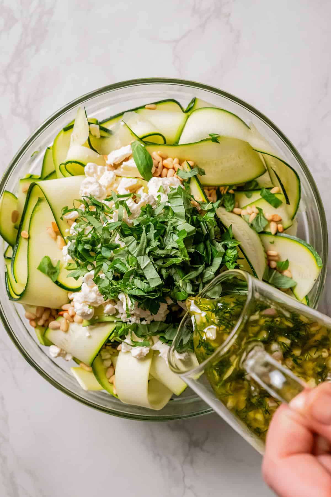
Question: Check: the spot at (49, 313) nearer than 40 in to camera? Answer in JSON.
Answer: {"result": true}

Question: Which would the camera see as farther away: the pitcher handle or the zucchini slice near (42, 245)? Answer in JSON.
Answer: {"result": "zucchini slice"}

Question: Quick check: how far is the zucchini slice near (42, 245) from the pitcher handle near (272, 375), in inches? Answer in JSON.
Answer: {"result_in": 9.3}

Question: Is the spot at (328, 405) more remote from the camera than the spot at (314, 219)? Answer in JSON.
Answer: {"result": false}

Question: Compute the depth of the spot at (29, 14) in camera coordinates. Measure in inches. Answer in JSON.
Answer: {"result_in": 25.0}

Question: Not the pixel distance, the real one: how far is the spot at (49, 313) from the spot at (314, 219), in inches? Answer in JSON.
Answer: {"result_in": 9.6}

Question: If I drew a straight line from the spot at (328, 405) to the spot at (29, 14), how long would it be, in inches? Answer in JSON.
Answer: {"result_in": 18.6}

